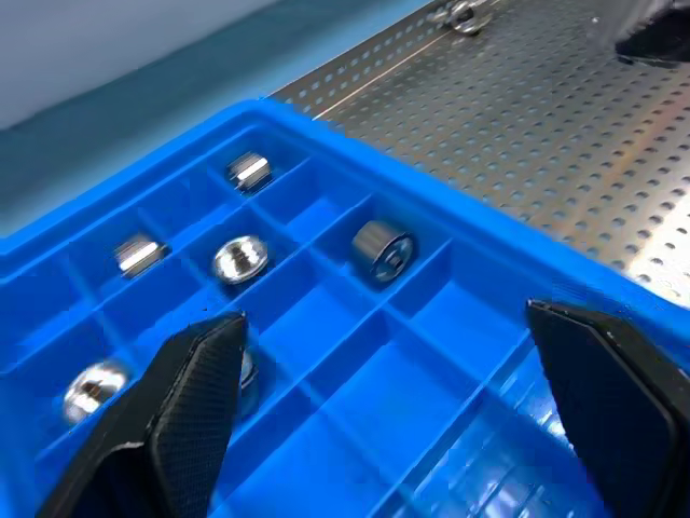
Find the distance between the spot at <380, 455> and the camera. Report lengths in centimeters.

19.3cm.

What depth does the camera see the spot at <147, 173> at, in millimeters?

266mm.

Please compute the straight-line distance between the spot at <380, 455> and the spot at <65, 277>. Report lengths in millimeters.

211mm.

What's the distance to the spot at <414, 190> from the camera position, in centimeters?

21.7cm.

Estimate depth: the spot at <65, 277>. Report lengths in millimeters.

256mm.

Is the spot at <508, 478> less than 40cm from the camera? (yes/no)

Yes.

